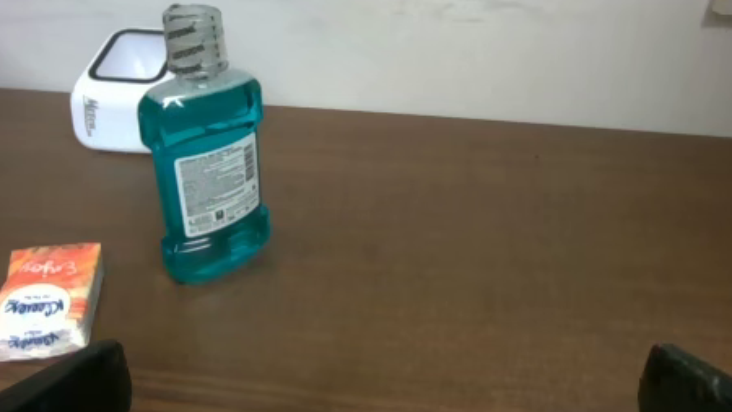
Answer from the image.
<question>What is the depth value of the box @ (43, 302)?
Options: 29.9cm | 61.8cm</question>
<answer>29.9cm</answer>
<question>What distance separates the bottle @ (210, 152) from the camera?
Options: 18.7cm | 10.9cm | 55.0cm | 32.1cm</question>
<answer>32.1cm</answer>
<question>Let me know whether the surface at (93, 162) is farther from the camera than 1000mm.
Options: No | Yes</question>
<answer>No</answer>
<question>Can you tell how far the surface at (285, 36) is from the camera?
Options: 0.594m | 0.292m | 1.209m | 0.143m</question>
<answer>0.594m</answer>
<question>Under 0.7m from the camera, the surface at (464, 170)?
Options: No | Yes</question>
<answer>Yes</answer>
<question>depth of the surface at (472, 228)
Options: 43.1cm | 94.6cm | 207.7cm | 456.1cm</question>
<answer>43.1cm</answer>
